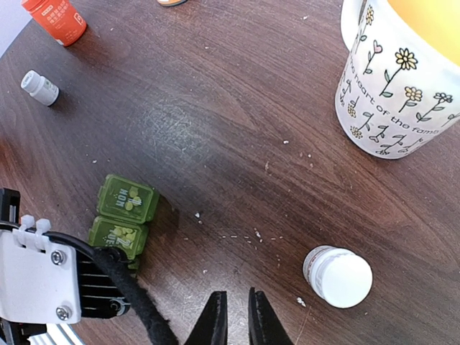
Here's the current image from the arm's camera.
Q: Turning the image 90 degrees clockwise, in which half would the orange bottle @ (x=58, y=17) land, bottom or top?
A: Top.
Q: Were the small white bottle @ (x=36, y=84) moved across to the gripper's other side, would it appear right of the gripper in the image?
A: Yes.
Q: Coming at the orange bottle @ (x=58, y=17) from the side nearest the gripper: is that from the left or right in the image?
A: Right.
